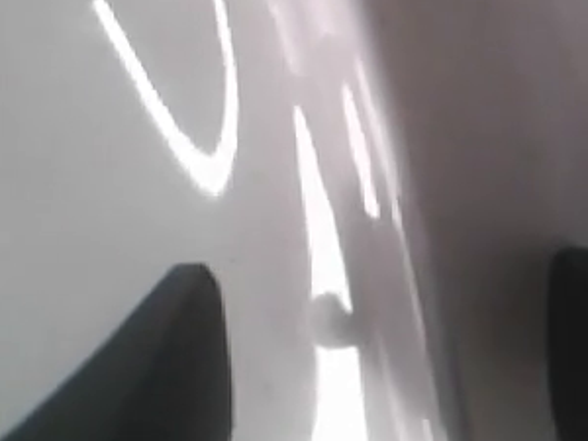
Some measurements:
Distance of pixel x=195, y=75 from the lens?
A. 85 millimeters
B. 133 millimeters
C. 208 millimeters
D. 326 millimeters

B

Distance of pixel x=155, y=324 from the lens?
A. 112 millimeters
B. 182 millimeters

A

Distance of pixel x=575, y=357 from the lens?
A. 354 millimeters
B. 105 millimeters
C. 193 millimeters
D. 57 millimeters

B

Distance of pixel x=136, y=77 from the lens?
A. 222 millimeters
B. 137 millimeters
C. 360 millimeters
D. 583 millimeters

B

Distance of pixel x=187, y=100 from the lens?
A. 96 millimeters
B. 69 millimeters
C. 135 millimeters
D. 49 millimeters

C

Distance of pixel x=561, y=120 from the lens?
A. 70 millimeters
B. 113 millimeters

B

